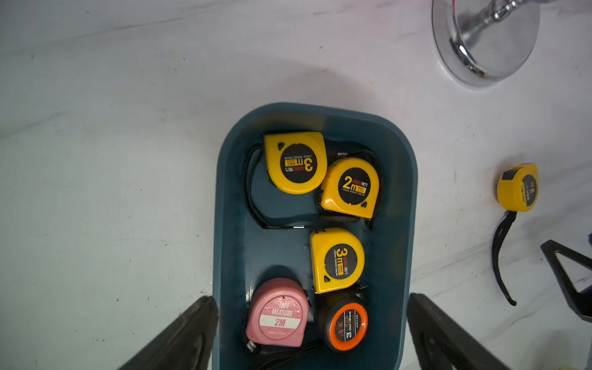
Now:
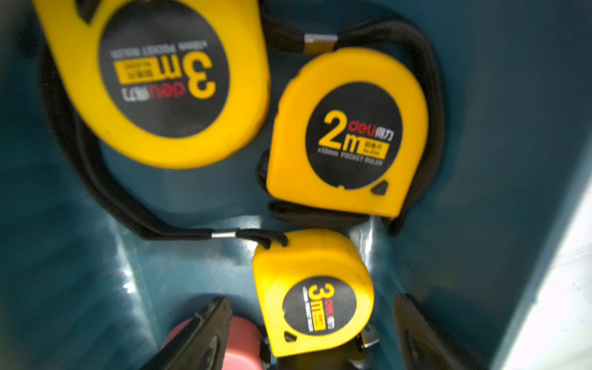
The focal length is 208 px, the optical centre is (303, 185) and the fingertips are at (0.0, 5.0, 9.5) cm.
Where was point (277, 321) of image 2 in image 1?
[321, 269]
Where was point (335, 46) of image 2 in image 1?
[344, 155]
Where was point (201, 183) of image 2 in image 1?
[288, 205]
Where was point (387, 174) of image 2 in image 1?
[366, 199]
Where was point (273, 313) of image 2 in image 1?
[320, 264]
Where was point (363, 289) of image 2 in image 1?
[360, 251]
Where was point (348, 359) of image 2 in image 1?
[354, 293]
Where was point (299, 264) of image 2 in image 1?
[332, 238]
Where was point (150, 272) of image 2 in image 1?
[254, 249]
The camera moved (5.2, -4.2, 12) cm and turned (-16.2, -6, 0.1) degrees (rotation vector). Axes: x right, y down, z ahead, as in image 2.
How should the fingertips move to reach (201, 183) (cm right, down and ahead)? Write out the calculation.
Match in image 1: (288, 205)
Lens distortion: small
With the camera's turn undone = (288, 205) rotated by (16.2, 6, -0.1) degrees = (310, 146)
Shift in x = 310 - 201 = 109 px
Pixels from centre = 310 - 303 = 7 px
Depth = (focal length * move right - pixels from centre * move ahead) / shift = (208 * 5.2 - 7 * 12) / 109 = (1081.6 - 84) / 109 = 997.6 / 109 = 9.2 cm
Right of the camera = (x - centre x) * depth / focal length = (201 - 303) * 9.2 / 208 = -4.5 cm
Down from the camera = (y - centre y) * depth / focal length = (183 - 185) * 9.2 / 208 = -0.1 cm
From the fingertips = (right, down, depth) - fingertips = (-4.5, -0.1, 9.2) - (0.0, 5.0, 9.5) = (-4.5, -5.1, -0.3) cm
Is that point where the fingertips would close? no
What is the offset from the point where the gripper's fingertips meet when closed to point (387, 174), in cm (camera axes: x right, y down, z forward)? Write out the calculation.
Match in image 1: (366, 199)
Lens distortion: small, but non-square pixels can throw off triangulation
Depth ≈ 7.8 cm
Right of the camera = (x - centre x) * depth / focal length = (387 - 303) * 7.8 / 208 = 3.1 cm
Down from the camera = (y - centre y) * depth / focal length = (174 - 185) * 7.8 / 208 = -0.4 cm
From the fingertips = (right, down, depth) - fingertips = (3.1, -0.4, 7.8) - (0.0, 5.0, 9.5) = (3.1, -5.4, -1.7) cm
Is that point where the fingertips would close? no
